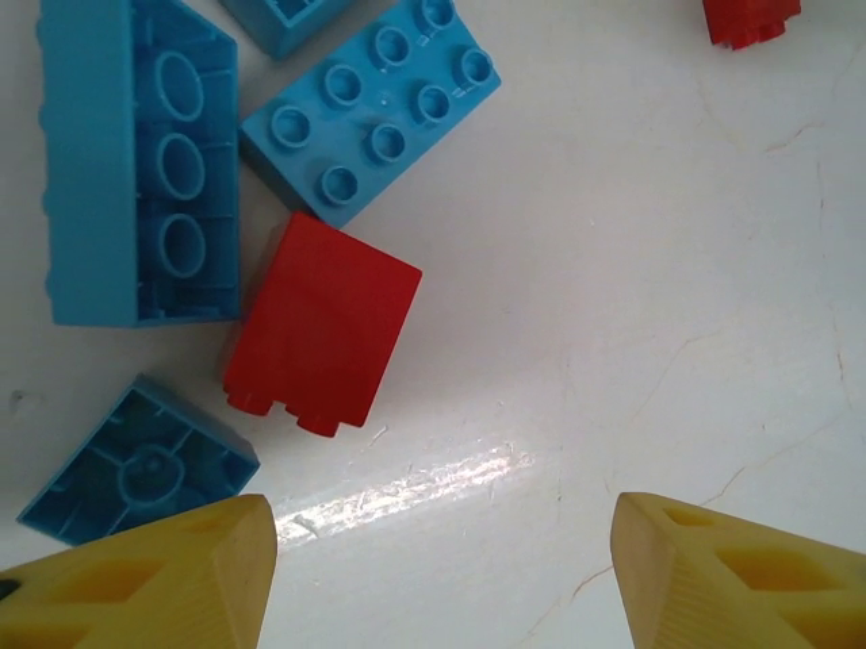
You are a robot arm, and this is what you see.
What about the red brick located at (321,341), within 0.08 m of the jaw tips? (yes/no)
Yes

